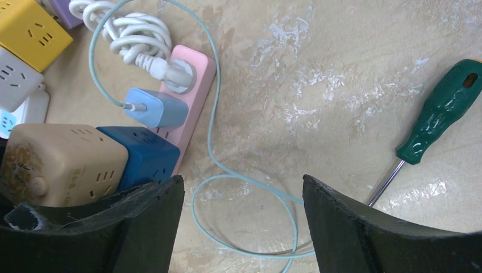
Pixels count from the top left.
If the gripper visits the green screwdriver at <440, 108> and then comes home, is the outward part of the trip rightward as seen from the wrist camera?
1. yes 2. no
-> 1
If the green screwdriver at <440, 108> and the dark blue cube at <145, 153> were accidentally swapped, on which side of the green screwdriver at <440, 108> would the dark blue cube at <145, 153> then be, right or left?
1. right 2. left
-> 1
